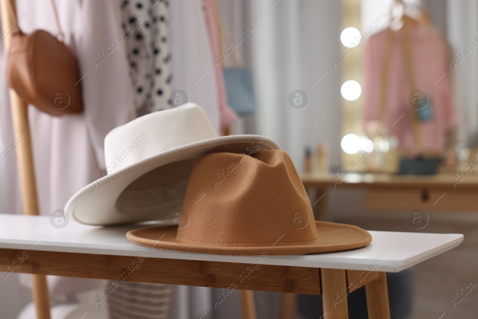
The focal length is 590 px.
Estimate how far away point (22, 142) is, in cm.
125.9
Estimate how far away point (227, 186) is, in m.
0.84
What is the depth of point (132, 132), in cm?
97.9
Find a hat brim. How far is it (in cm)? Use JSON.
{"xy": [279, 247], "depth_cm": 77.5}
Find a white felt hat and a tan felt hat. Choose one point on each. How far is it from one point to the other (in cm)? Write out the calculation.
White felt hat: at (154, 166), depth ≈ 90.0 cm
Tan felt hat: at (248, 211), depth ≈ 79.9 cm
Difference in the image plane ≈ 15.5 cm
Depth difference = 90.0 − 79.9 = 10.1 cm
Total distance = √(difference in the image plane² + depth difference²) = √(15.5² + 10.1²) = 18.5 cm
